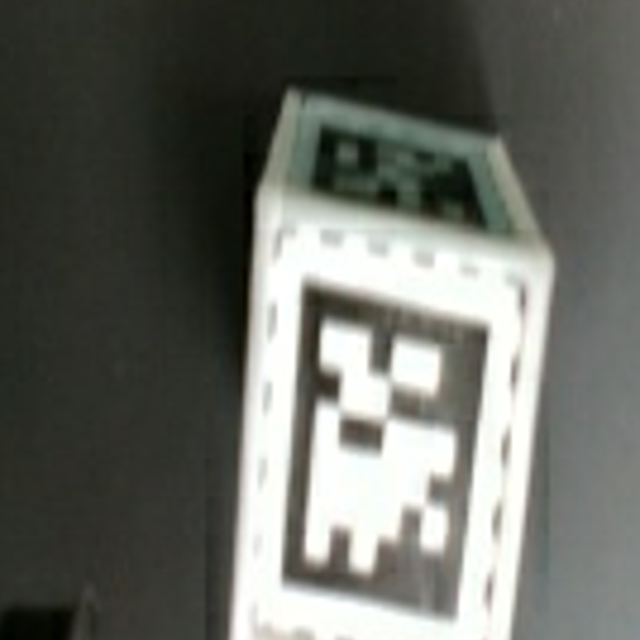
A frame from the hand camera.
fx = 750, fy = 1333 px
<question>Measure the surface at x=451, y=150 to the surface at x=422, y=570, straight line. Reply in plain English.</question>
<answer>My estimate is 33 millimetres.</answer>
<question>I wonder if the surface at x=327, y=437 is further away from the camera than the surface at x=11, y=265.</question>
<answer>no</answer>
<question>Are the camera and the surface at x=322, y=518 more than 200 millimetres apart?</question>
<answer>no</answer>
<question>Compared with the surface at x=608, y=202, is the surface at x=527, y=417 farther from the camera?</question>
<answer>no</answer>
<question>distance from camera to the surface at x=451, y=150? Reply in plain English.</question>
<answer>Looks like 100 millimetres.</answer>
